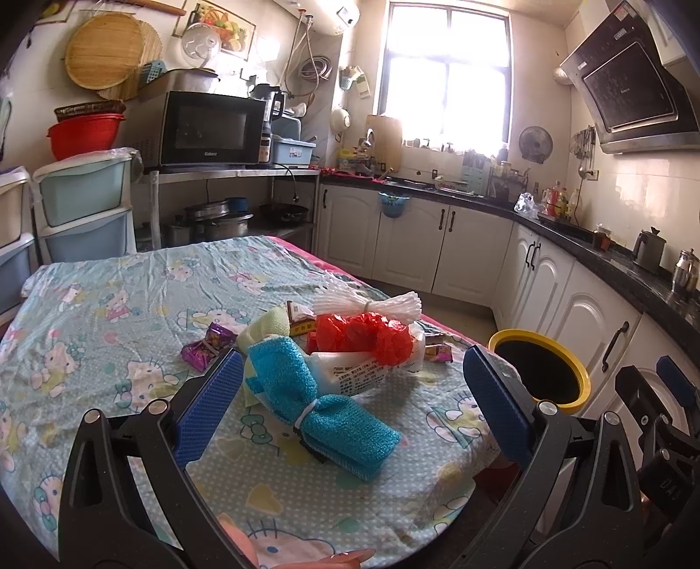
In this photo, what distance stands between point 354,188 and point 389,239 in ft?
1.274

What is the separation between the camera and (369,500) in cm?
17.2

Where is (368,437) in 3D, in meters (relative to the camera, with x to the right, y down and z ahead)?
(0.015, 0.135, 0.199)

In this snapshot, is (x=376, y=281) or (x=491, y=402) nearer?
(x=491, y=402)

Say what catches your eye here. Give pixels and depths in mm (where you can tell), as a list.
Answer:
- red bag (368,337): 271 mm
- patterned tablecloth (109,315)

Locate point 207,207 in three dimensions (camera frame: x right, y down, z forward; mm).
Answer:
(-630, -313, 1047)

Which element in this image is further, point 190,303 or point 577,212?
point 577,212

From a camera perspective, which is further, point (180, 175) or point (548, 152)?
point (548, 152)

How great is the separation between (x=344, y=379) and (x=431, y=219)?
145.9 cm

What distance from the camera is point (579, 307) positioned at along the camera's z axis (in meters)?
0.567

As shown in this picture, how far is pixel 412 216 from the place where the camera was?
157.8 centimetres

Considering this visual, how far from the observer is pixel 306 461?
0.204 meters

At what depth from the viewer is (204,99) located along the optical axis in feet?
2.167

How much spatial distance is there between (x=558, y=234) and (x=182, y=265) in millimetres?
1146

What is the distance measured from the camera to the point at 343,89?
70.65 inches

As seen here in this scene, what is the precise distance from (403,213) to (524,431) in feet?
5.303

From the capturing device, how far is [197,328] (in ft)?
1.180

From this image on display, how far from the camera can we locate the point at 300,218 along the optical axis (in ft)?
5.260
